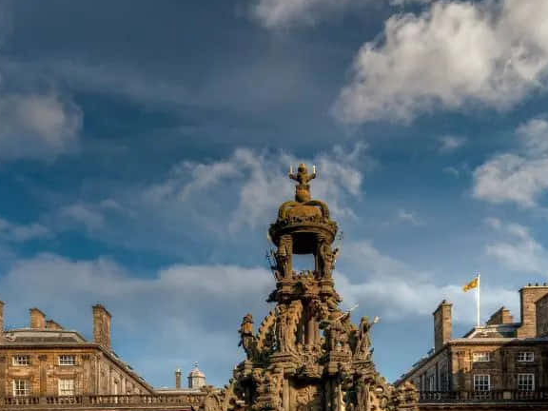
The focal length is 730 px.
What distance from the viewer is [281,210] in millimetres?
16257

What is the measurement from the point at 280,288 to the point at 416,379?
47525 millimetres

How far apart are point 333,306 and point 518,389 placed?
3320 cm

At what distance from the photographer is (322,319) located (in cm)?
1507

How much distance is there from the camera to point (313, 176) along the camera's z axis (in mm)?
16875

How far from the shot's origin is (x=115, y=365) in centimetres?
5160

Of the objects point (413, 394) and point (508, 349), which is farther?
point (508, 349)

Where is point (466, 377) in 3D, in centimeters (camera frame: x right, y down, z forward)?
(1221, 1105, 4784)

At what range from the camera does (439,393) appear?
44342mm

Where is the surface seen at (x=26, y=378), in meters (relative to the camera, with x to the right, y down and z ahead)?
(-15.72, 10.93, 44.43)

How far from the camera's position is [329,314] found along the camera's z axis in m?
14.9

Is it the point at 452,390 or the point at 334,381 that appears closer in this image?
the point at 334,381

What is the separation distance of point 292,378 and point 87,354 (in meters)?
34.0

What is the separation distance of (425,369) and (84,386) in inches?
1029

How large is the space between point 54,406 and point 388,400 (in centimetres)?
3196

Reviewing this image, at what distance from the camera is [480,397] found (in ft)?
143

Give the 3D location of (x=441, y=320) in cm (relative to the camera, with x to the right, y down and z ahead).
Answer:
(1177, 822, 5327)

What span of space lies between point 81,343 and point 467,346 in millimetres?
24795

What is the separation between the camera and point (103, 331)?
48572 mm

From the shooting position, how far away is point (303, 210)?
16.1 metres
